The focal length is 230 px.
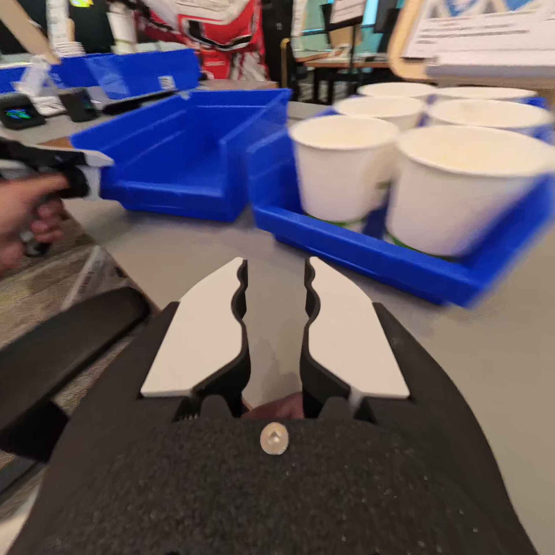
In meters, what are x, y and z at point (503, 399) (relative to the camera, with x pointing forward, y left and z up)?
(0.154, -0.149, -0.081)

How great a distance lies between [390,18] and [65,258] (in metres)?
3.594

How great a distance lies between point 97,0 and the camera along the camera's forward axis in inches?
99.79

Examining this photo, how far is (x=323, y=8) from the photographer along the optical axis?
2127mm

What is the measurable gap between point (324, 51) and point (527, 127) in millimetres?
3198

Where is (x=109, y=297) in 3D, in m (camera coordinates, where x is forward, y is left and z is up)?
(0.288, 0.207, -0.024)

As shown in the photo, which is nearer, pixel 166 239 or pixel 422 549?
pixel 422 549

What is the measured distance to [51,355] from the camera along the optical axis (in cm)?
23.6

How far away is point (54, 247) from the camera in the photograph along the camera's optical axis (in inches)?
62.32

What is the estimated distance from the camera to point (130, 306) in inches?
10.90

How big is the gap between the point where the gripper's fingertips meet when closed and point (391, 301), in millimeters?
130

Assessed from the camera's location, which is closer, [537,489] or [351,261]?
[537,489]

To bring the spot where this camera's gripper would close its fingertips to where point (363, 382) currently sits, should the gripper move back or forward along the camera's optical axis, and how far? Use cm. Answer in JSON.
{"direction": "back", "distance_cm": 7.9}

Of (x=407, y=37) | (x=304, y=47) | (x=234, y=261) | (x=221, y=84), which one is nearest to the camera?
(x=234, y=261)

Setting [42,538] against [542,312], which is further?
[542,312]

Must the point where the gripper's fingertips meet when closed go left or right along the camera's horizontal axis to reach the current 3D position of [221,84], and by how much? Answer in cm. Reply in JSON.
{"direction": "left", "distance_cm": 20.6}

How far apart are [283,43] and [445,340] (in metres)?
1.606

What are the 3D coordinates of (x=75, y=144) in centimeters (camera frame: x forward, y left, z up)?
(29.2, 25.3, 16.6)

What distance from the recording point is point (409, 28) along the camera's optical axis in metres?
0.344

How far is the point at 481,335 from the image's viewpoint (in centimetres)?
18.5

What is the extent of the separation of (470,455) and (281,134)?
266mm

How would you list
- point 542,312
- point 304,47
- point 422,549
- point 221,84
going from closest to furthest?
point 422,549
point 542,312
point 221,84
point 304,47

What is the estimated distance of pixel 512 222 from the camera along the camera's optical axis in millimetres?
154

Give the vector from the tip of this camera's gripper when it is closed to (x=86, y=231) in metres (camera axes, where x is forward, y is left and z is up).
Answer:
(0.182, 0.266, 0.054)

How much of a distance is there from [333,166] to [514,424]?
0.213 metres

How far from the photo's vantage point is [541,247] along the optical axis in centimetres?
24.8

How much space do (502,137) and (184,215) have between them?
0.330 m
